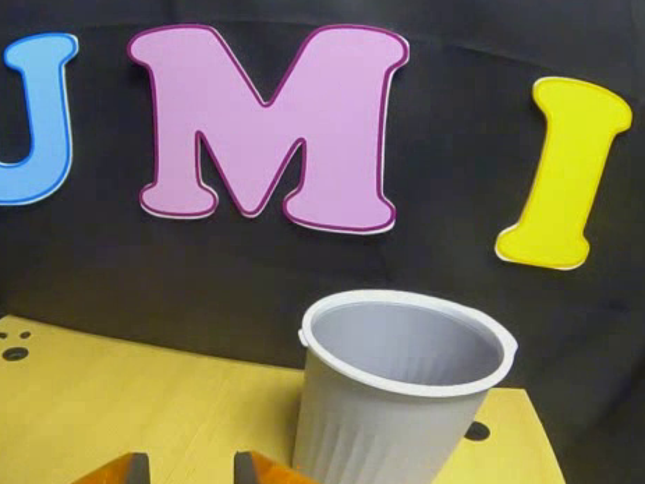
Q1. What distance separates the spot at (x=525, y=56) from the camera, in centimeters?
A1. 49.6 centimeters

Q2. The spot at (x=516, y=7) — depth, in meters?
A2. 0.468 meters

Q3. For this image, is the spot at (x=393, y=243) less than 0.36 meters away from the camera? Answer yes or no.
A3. no

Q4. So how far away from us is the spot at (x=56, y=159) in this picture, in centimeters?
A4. 58.9 centimeters

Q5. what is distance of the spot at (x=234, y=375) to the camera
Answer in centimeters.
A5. 71.8 centimeters

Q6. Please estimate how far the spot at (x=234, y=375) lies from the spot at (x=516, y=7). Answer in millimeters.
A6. 771 millimeters

